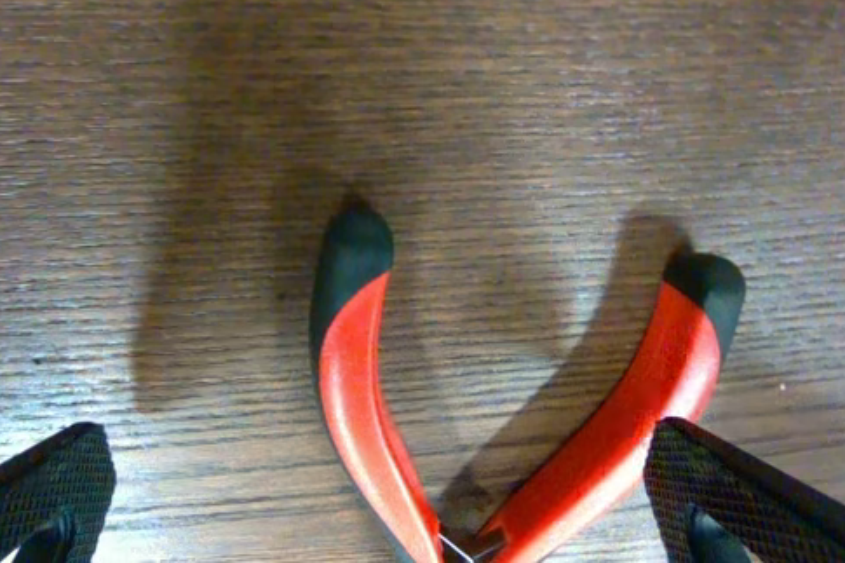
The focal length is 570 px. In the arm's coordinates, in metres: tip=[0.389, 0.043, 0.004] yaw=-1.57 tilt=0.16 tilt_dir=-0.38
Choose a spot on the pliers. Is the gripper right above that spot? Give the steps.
Pliers: at (366, 370)
Where the gripper would land: (376, 442)
Gap right in the image ~ -0.002 m
Gap up in the image ~ 0.014 m
Image right, in the arm's axes = (cos(yaw), sin(yaw)) = (cos(-1.57), sin(-1.57)) = (0.001, -1.000)
Image up, in the arm's axes = (-sin(yaw), cos(yaw)) = (1.000, 0.001)
Move = gap right * image right + gap up * image up = -0.002 * (0.001, -1.000) + 0.014 * (1.000, 0.001) = (0.014, 0.002) m
New position = tip + move = (0.389, 0.043) + (0.014, 0.002) = (0.403, 0.045) m
Length of the move = sqrt(0.014**2 + 0.002**2) = 0.014 m
Lined up (within 0.02 m)? 0.014 < 0.02, so yes
